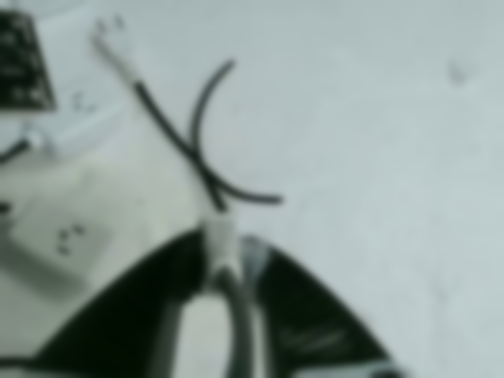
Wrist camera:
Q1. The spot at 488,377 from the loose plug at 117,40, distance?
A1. 29.4 cm

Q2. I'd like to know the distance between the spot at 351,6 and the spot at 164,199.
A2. 22.2 cm

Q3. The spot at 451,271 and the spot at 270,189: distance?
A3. 11.9 cm

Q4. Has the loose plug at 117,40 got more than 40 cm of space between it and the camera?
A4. Nope

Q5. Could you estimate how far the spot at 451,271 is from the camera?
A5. 26.7 cm

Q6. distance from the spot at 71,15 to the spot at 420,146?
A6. 25.2 cm

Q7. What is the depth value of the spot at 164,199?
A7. 25.2 cm

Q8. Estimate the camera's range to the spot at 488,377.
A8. 24.2 cm

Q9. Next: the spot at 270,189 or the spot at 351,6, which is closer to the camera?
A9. The spot at 270,189

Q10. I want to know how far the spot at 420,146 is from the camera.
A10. 30.4 cm

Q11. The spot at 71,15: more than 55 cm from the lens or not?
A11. Nope

